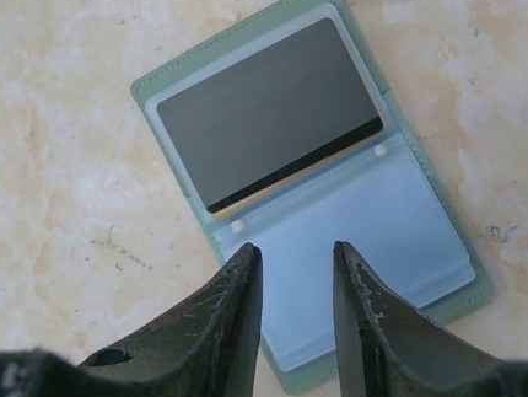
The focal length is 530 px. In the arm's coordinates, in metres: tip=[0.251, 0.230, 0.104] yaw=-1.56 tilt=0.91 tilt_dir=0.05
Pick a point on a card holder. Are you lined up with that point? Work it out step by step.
Card holder: at (312, 172)
Where the gripper would land if lowered vertically: (310, 237)
Offset right in the image ≈ 0.001 m
Offset up in the image ≈ 0.028 m
Image right, in the arm's axes = (cos(yaw), sin(yaw)) = (cos(-1.56), sin(-1.56)) = (0.011, -1.000)
Image up, in the arm's axes = (-sin(yaw), cos(yaw)) = (1.000, 0.011)
Move = offset right × image right + offset up × image up = 0.001 × (0.011, -1.000) + 0.028 × (1.000, 0.011) = (0.028, -0.001) m
Target = tip + move = (0.251, 0.230) + (0.028, -0.001) = (0.279, 0.229) m
Distance to move = √(0.028² + (-0.001)²) = 0.028 m
Lined up (within 0.02 m)? 0.028 ≥ 0.02, so no
